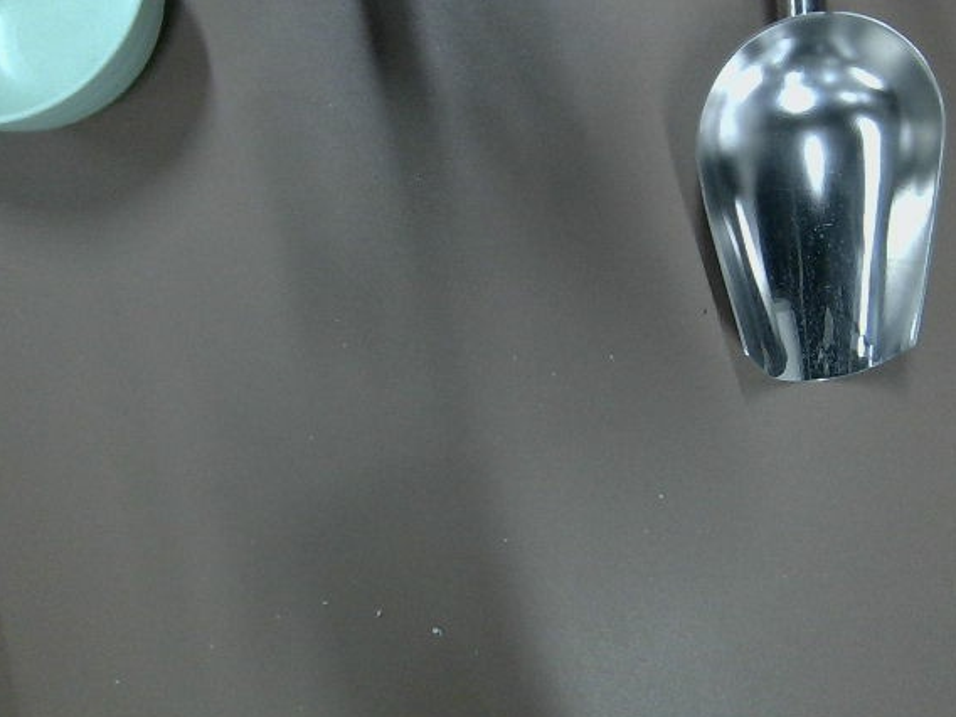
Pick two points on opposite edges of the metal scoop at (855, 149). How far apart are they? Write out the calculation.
True size ≈ 9.4 cm
Endpoints: (697, 149), (943, 149)
Apparent size = 943 − 697 = 246 px
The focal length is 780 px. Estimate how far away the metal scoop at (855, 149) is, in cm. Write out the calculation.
Depth = focal length × true size ÷ apparent size = 780 × 9.4 ÷ 246 = 29.8 cm
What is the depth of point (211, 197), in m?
0.367
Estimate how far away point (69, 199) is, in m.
0.372
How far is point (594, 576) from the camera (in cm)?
33.7
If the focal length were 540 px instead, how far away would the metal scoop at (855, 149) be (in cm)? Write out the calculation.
Depth = focal length × true size ÷ apparent size = 540 × 9.4 ÷ 246 = 20.6 cm
